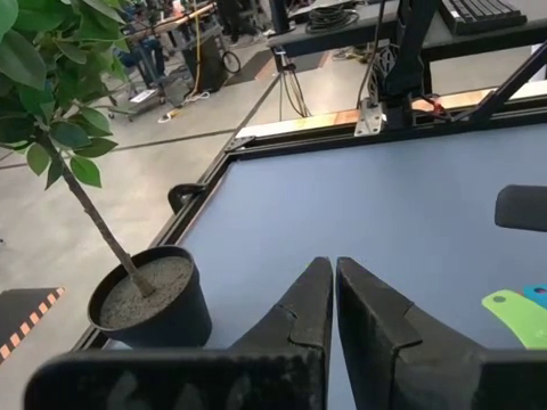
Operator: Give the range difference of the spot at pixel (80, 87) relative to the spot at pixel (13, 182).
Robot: -456.2cm.
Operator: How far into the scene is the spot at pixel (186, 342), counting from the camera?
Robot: 42.0cm.
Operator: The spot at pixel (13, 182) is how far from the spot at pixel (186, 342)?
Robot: 547.9cm.
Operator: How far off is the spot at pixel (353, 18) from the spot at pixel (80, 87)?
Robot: 100.0cm.
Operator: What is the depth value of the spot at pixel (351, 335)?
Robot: 8.3cm.
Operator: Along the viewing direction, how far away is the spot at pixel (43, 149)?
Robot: 30.6cm.
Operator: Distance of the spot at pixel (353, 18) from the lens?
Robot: 109.4cm.
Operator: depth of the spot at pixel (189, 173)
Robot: 352.8cm.
